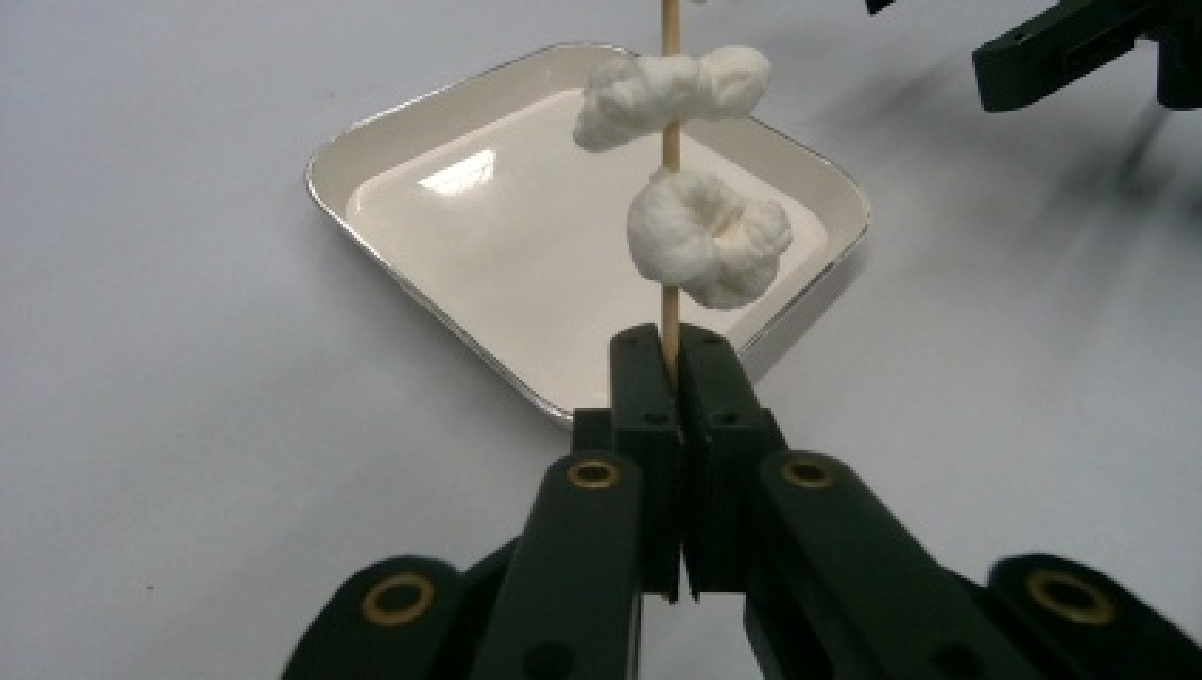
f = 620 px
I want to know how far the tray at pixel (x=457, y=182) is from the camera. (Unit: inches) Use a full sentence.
Relative to the camera, the tray at pixel (x=457, y=182) sits at a depth of 8.8 in.
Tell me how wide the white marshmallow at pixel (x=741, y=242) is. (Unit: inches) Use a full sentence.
The white marshmallow at pixel (x=741, y=242) has a width of 0.6 in.
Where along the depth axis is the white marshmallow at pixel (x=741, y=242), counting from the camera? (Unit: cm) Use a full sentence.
From where the picture was taken, the white marshmallow at pixel (x=741, y=242) is about 8.8 cm away.
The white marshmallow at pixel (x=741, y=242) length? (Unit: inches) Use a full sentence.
The longest measurement of the white marshmallow at pixel (x=741, y=242) is around 0.9 in.
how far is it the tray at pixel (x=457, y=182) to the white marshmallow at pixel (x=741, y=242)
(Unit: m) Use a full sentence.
Going straight from the tray at pixel (x=457, y=182) to the white marshmallow at pixel (x=741, y=242) covers 0.158 m.
